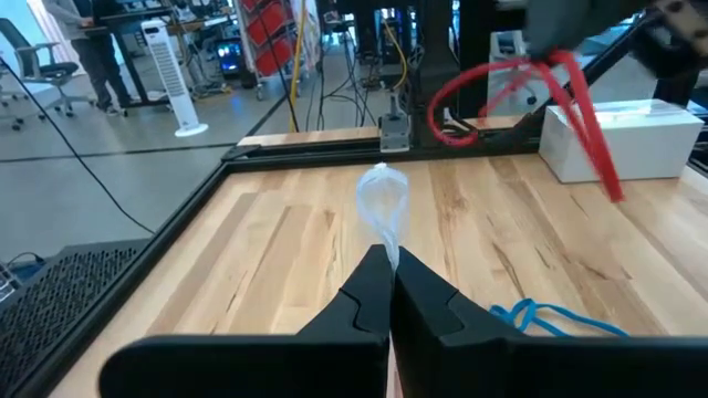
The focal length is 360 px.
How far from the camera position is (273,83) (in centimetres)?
396.6

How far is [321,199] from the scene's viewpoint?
548mm

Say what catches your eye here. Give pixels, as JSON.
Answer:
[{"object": "zip bag", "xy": [382, 210]}]

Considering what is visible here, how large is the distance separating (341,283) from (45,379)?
10.99 inches

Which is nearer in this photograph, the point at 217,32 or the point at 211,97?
the point at 217,32

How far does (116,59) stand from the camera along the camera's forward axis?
388.0cm

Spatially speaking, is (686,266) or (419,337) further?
(686,266)

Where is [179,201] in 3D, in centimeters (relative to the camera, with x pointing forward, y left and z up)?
(225.2, 111.8, 0.5)

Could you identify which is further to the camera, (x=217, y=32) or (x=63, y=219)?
(x=217, y=32)

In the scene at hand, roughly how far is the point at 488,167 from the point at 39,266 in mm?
2101

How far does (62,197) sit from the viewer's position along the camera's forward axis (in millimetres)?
2522

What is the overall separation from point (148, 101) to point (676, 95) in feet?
14.724

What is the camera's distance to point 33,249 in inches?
77.62

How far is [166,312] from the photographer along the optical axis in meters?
0.383

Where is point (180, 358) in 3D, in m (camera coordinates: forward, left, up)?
(0.035, 0.017, -0.015)

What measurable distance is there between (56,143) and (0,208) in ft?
4.811

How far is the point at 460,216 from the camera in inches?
18.46

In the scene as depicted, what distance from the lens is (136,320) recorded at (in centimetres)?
37.9
